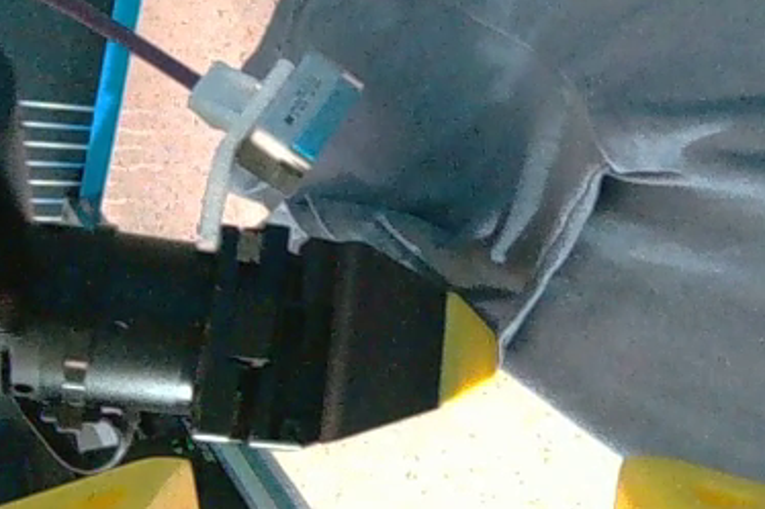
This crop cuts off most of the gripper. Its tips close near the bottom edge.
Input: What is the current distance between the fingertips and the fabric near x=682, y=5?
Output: 21.5 cm
